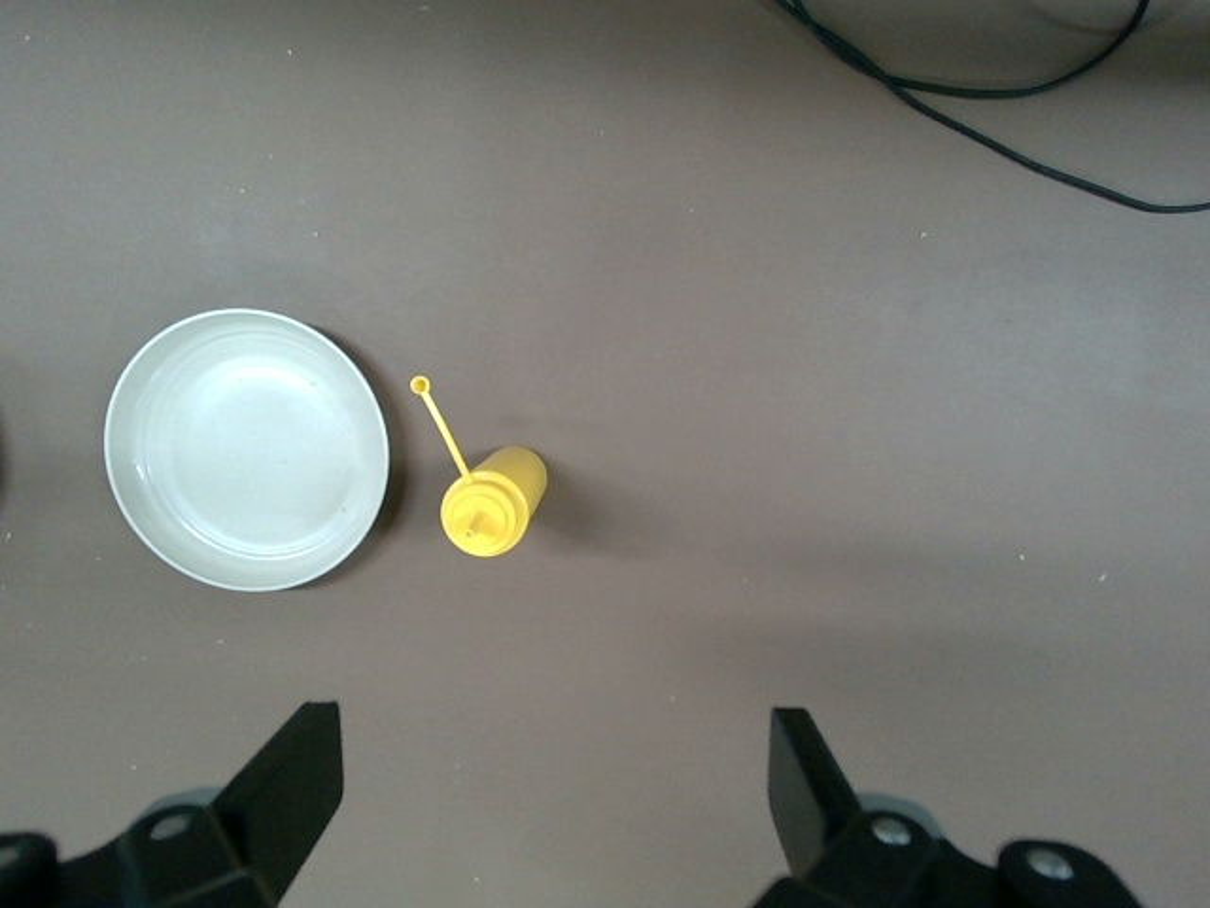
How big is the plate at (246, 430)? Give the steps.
Real span ~ 19.8 cm
Opposite edges: (104, 449), (388, 449)
Span in pixels = 388 - 104 = 284 px
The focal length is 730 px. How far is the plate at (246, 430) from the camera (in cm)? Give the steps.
Depth = focal length * real span / span in pixels = 730 * 19.8 / 284 = 50.9 cm
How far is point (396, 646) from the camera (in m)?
0.548
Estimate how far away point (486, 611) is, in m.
0.546
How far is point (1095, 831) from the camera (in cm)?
57.0
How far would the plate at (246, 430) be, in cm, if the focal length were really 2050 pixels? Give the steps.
Depth = focal length * real span / span in pixels = 2050 * 19.8 / 284 = 142.9 cm
